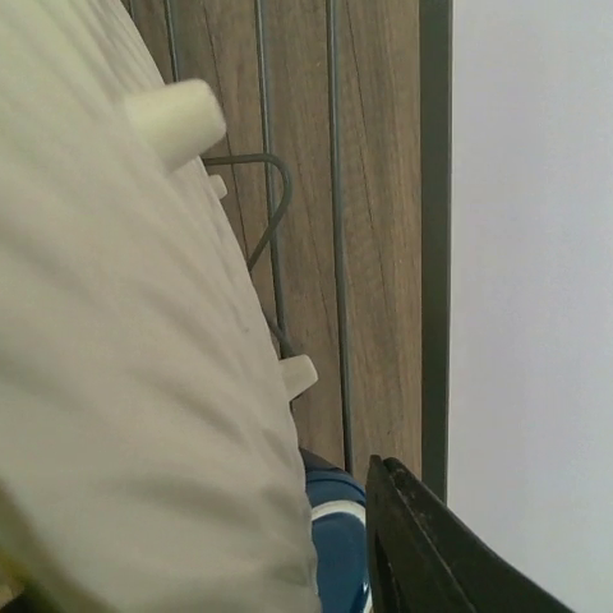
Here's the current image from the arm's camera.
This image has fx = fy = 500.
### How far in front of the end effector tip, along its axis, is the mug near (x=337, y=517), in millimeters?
40 mm

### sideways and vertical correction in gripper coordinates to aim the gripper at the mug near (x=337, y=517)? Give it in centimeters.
right: 1.6 cm and down: 5.3 cm

